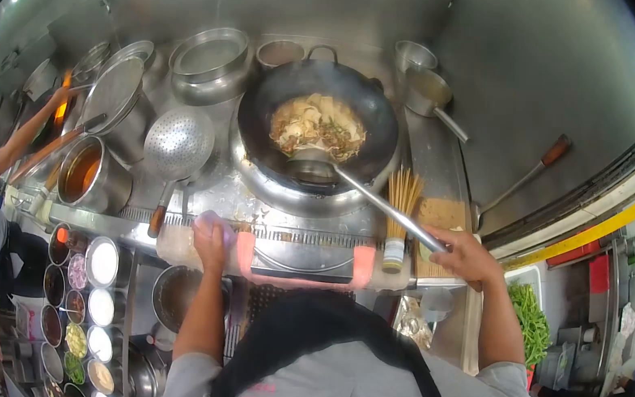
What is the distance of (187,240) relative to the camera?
0.59m

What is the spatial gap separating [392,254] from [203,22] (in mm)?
1180

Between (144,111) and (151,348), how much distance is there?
939 millimetres

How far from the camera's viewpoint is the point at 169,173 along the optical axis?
2.201ft

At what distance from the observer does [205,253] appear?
52.5 cm

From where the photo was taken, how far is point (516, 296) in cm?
68.8

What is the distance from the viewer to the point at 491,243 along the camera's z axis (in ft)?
1.77

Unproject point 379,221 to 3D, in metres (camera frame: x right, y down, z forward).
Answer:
(0.188, 0.067, 0.733)

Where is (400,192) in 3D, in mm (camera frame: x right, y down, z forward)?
(234, -19, 676)

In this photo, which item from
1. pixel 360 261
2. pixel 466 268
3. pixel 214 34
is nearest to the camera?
pixel 466 268

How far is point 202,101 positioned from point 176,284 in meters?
0.71

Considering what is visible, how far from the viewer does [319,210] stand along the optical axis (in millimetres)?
734

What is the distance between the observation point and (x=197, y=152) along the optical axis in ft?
2.37

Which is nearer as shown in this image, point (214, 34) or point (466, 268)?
point (466, 268)

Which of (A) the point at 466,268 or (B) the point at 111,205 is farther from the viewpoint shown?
(B) the point at 111,205

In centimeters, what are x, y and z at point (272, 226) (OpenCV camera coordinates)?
(-12.8, 7.8, 69.3)

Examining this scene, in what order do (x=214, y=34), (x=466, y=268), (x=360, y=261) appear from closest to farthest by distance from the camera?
(x=466, y=268) < (x=360, y=261) < (x=214, y=34)

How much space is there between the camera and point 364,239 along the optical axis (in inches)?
27.77

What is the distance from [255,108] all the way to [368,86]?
36.0cm

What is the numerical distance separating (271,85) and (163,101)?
0.60 meters

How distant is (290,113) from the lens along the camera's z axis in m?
0.73

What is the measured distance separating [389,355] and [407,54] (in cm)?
104.7
